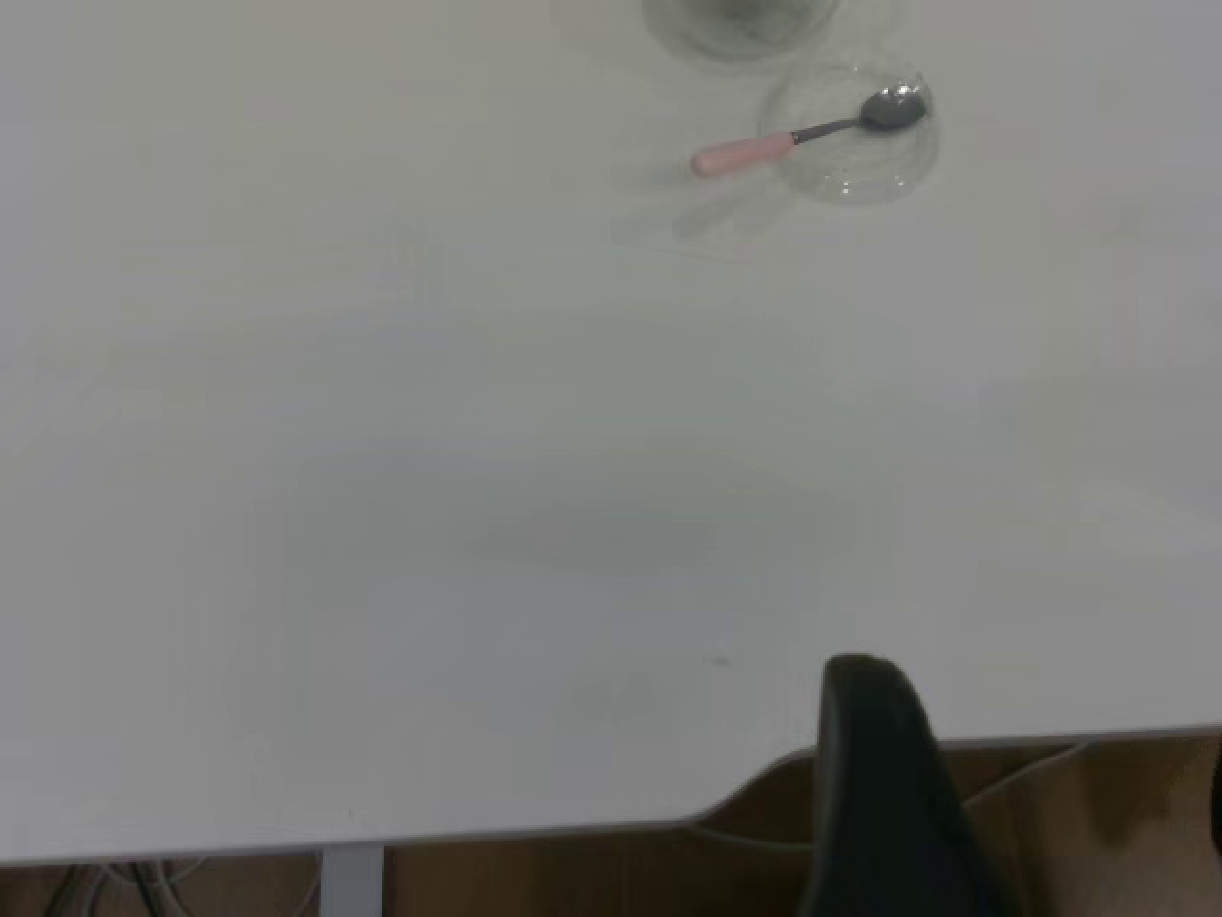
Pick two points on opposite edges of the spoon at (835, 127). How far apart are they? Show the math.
Real span ≈ 12.3 cm
Edge pixels: (698, 173), (922, 98)
Span in pixels = √((922 - 698)² + (173 - 98)²) = 236 px
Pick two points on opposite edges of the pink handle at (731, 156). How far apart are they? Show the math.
Real span ≈ 5.3 cm
Edge pixels: (692, 166), (793, 141)
Span in pixels = √((793 - 692)² + (166 - 141)²) = 104 px
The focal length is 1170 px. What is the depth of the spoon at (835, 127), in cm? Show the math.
Distance = focal length · real span / span in pixels = 1170 · 12.3 / 236 = 61.0 cm
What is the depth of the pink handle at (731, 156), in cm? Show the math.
Distance = focal length · real span / span in pixels = 1170 · 5.3 / 104 = 59.6 cm
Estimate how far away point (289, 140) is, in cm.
58.2
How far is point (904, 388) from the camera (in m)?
0.527
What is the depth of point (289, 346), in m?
0.532
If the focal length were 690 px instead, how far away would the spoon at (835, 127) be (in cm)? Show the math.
Distance = focal length · real span / span in pixels = 690 · 12.3 / 236 = 36.0 cm
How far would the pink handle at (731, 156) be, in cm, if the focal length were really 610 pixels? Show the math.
Distance = focal length · real span / span in pixels = 610 · 5.3 / 104 = 31.1 cm
